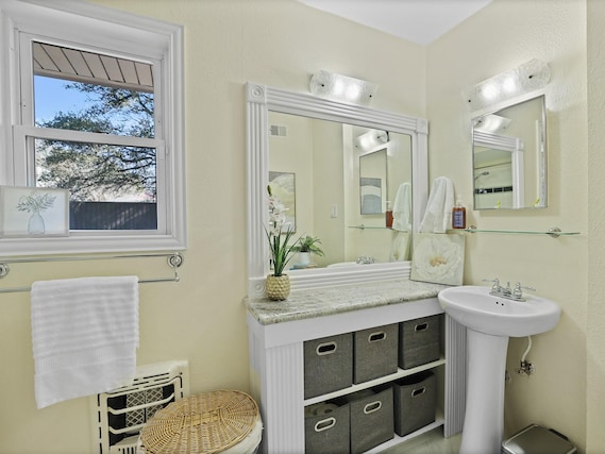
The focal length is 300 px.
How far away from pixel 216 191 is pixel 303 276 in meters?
0.66

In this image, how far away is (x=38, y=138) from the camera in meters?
1.37

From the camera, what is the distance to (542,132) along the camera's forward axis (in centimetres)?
142

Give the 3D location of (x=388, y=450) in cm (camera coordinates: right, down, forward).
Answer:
(46, 119, 158)

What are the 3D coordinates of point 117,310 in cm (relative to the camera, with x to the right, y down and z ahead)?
(-77, 35, 129)

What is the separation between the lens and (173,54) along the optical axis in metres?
1.45

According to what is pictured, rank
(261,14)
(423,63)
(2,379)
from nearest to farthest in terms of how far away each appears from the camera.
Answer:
(2,379), (261,14), (423,63)

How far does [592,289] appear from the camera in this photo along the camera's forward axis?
1222mm

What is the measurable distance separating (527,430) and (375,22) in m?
2.40

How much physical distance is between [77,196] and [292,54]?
4.29ft

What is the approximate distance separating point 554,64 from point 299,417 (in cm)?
203

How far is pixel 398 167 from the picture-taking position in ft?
6.59

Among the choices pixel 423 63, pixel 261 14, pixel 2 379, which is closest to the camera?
pixel 2 379

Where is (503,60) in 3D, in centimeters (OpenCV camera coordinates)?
(112, -92, 162)

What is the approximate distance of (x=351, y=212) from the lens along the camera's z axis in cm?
186

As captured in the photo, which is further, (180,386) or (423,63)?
(423,63)

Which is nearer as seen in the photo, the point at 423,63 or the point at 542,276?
the point at 542,276

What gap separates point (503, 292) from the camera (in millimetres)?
1528

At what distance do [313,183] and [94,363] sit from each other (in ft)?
4.30

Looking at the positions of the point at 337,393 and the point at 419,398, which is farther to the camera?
the point at 419,398

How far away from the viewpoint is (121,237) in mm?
1378

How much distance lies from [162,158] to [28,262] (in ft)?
2.25

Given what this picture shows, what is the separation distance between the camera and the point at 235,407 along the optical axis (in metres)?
1.33
